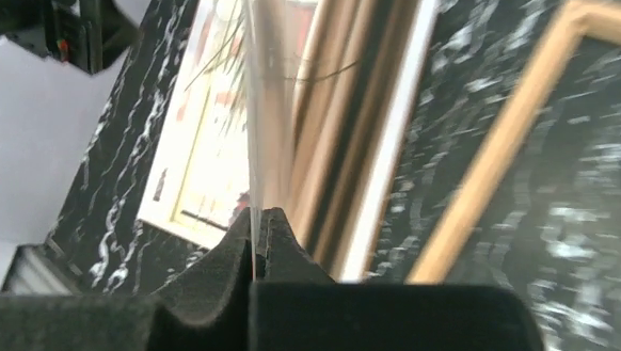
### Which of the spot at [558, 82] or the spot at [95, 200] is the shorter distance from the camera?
The spot at [558, 82] is the nearer one.

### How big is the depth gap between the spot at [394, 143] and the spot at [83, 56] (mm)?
By about 64 mm.

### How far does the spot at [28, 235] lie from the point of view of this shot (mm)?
I'd say 674 mm.

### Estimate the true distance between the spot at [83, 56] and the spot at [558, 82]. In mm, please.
Estimated: 392 mm.

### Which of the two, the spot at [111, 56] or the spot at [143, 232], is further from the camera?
The spot at [143, 232] is more distant.

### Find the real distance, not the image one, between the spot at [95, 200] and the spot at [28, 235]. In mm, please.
It's about 152 mm.

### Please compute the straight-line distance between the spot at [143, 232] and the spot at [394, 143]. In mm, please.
Straight line: 332 mm.

